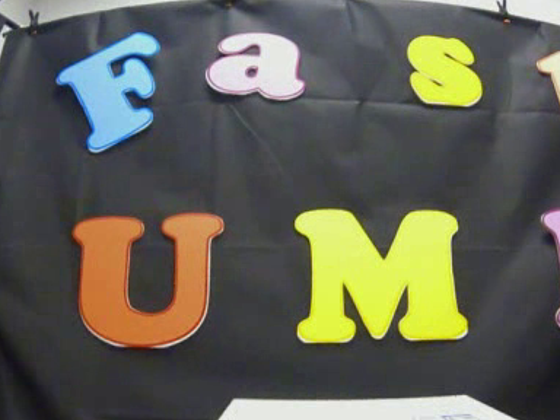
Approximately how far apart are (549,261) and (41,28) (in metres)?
1.370

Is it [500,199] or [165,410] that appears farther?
[500,199]

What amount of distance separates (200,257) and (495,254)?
0.586m

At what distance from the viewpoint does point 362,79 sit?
102.9 cm

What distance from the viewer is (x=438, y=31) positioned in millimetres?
1076

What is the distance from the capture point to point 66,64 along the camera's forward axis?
1.038 meters

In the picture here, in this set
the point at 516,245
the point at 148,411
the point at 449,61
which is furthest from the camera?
the point at 449,61

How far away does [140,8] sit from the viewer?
1.098 m

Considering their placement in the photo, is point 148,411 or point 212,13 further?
point 212,13

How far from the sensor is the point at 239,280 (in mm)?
858

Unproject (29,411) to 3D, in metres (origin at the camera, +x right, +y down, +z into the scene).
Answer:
(-0.493, 0.435, 0.739)

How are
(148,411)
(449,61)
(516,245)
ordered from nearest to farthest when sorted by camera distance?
(148,411) < (516,245) < (449,61)

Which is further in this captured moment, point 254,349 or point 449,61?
point 449,61

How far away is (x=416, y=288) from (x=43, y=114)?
912 mm

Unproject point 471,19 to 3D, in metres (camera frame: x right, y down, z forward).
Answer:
(0.520, -0.607, 1.092)

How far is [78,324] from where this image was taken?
0.799 meters

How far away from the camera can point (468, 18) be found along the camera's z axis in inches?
43.02

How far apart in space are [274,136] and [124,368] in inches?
24.11

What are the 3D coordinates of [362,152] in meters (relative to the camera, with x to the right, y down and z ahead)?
(0.174, -0.143, 0.976)

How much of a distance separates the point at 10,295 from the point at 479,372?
924mm

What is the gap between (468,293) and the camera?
0.844 metres

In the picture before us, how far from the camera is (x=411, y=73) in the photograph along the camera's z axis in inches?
40.86

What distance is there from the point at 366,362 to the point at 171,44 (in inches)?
36.09
